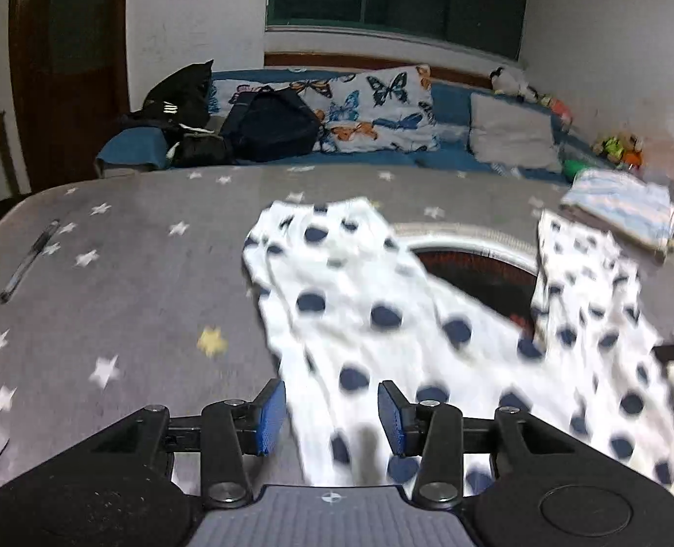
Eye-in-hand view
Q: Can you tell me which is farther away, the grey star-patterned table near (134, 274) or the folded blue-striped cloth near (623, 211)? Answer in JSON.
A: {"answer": "folded blue-striped cloth"}
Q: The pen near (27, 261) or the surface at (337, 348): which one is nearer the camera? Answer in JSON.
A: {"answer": "surface at (337, 348)"}
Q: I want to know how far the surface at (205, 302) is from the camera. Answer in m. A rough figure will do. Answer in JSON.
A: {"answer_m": 0.26}
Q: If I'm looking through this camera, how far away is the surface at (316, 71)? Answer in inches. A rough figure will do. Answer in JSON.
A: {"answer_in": 66}
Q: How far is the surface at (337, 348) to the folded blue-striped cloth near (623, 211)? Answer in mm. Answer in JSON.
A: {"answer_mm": 510}
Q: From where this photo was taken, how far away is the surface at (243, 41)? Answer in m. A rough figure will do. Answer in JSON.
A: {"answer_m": 1.63}
